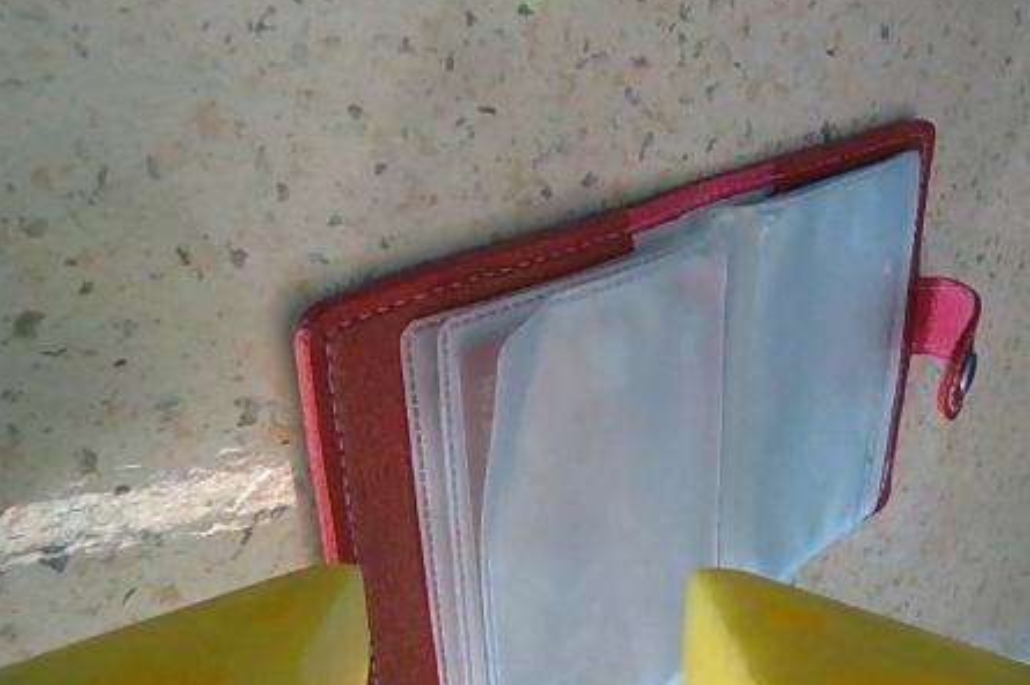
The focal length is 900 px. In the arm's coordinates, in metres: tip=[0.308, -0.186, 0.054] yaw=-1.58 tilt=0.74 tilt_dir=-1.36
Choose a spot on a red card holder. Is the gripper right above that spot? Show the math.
Red card holder: at (350, 334)
Where the gripper would land: (330, 466)
Gap right in the picture ≈ 0.005 m
Gap up in the picture ≈ 0.018 m
Picture right, in the arm's axes = (cos(yaw), sin(yaw)) = (cos(-1.58), sin(-1.58)) = (-0.009, -1.000)
Picture up, in the arm's axes = (-sin(yaw), cos(yaw)) = (1.000, -0.009)
Move = gap right * picture right + gap up * picture up = 0.005 * (-0.009, -1.000) + 0.018 * (1.000, -0.009) = (0.018, -0.005) m
Goal = tip + move = (0.308, -0.186) + (0.018, -0.005) = (0.326, -0.191) m
Length of the move = sqrt(0.018^2 + (-0.005)^2) = 0.019 m
Lined up (within 0.02 m)? 0.019 < 0.02, so yes
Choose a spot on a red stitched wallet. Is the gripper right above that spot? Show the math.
Red stitched wallet: at (802, 202)
Where the gripper would land: (330, 466)
Gap right in the picture ≈ 0.098 m
Gap up in the picture ≈ 0.022 m
Picture right, in the arm's axes = (cos(yaw), sin(yaw)) = (cos(-1.58), sin(-1.58)) = (-0.009, -1.000)
Picture up, in the arm's axes = (-sin(yaw), cos(yaw)) = (1.000, -0.009)
Move = gap right * picture right + gap up * picture up = 0.098 * (-0.009, -1.000) + 0.022 * (1.000, -0.009) = (0.021, -0.098) m
Goal = tip + move = (0.308, -0.186) + (0.021, -0.098) = (0.329, -0.284) m
Length of the move = sqrt(0.021^2 + (-0.098)^2) = 0.100 m
Lined up (within 0.02 m)? 0.100 >= 0.02, so no
